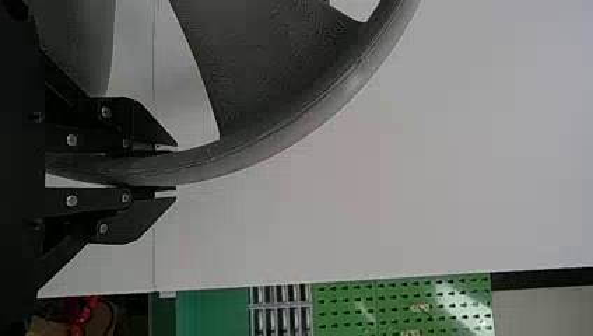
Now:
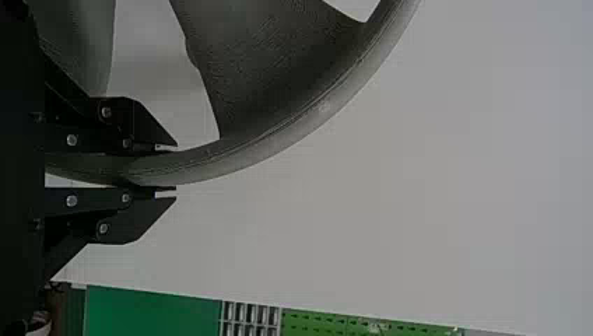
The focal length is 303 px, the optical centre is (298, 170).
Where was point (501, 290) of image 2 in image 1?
[570, 226]
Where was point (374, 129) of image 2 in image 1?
[432, 100]
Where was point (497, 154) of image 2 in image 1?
[538, 108]
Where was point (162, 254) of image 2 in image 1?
[255, 244]
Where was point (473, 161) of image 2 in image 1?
[520, 116]
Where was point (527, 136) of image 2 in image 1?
[559, 89]
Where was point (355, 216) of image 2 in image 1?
[431, 178]
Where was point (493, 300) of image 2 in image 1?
[565, 237]
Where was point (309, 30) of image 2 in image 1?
moved
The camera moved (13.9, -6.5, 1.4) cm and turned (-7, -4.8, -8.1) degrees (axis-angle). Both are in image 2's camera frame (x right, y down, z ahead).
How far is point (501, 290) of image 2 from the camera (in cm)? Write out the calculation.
Same point in image 1: (570, 226)
Lens distortion: small
Without the rotation = (570, 226) rotated by (7, 4.8, 8.1) degrees = (603, 233)
Shift in x = 603 - 501 = 102 px
Pixels from centre = 603 - 298 = 305 px
Depth = (focal length * move right - pixels from centre * move ahead) / shift = (303 * 13.9 - 305 * 1.4) / 102 = (4211.7 - 427) / 102 = 3784.7 / 102 = 37.1 cm
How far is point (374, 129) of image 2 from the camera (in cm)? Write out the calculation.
Same point in image 1: (432, 100)
Lens distortion: small
Without the rotation = (432, 100) rotated by (7, 4.8, 8.1) degrees = (481, 79)
Shift in x = 481 - 374 = 107 px
Pixels from centre = 481 - 298 = 183 px
Depth = (focal length * move right - pixels from centre * move ahead) / shift = (303 * 13.9 - 183 * 1.4) / 107 = (4211.7 - 256.2) / 107 = 3955.5 / 107 = 37.0 cm
